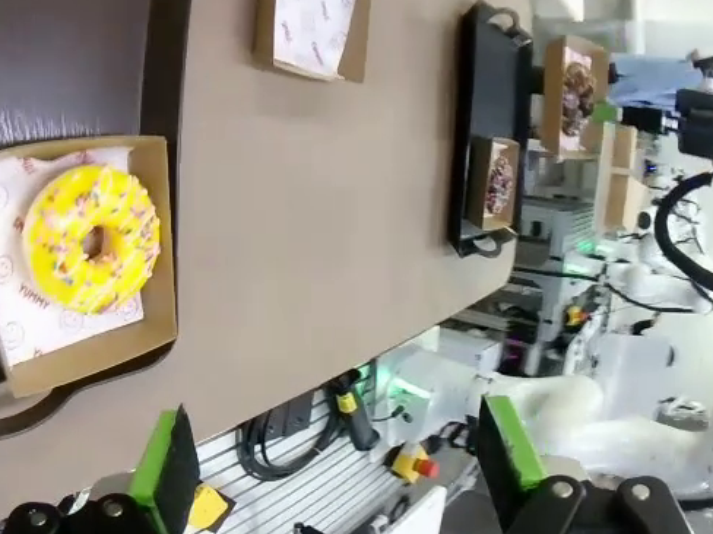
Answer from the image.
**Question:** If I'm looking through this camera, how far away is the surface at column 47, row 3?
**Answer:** ~262mm

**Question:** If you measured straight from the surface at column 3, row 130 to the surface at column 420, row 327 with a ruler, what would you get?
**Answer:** ~630mm

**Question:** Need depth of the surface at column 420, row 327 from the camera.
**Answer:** ~784mm

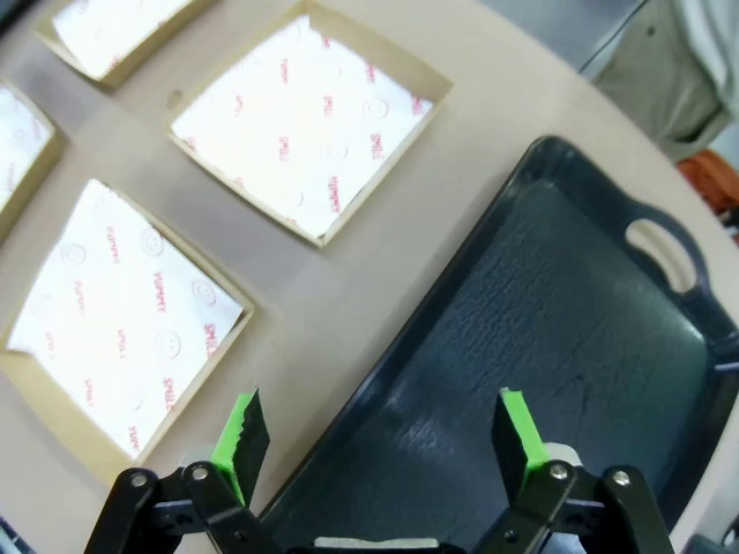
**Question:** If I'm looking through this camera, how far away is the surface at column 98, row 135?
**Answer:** ~244mm

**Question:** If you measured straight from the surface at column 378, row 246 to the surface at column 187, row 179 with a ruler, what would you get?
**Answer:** ~132mm

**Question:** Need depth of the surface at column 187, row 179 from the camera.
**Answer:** ~248mm

